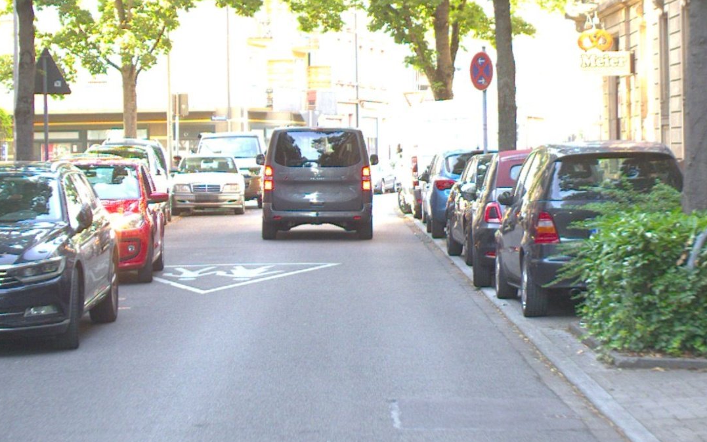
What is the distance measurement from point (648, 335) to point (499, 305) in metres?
7.10

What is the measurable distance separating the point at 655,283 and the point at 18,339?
4.79 meters

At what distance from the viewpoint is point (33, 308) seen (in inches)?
671

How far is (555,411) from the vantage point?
45.2 ft

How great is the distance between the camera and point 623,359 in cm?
1618

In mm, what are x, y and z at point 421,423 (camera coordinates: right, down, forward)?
(395, 1180, 13184)

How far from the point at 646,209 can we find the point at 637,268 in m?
1.89

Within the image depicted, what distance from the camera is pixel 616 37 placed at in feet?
157

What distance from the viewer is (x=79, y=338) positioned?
56.7 ft

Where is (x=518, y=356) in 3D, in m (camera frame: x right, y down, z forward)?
(1.27, 1.05, 17.43)

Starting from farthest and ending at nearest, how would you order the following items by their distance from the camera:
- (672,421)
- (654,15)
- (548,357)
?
(654,15) > (548,357) > (672,421)

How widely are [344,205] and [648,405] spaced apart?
900 inches

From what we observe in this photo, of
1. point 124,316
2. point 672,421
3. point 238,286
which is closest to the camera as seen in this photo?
point 672,421

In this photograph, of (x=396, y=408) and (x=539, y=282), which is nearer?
(x=396, y=408)

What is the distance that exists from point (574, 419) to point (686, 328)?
2598 mm

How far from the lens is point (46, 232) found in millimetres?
17988

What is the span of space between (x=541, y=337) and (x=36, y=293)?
4.53 m

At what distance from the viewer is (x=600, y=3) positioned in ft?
177

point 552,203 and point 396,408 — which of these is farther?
point 552,203

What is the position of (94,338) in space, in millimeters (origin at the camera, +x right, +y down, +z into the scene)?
(-2020, 910, 17585)

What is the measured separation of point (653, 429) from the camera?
12859mm

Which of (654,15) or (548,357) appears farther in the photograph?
(654,15)

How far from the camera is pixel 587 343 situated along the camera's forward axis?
18.2 meters
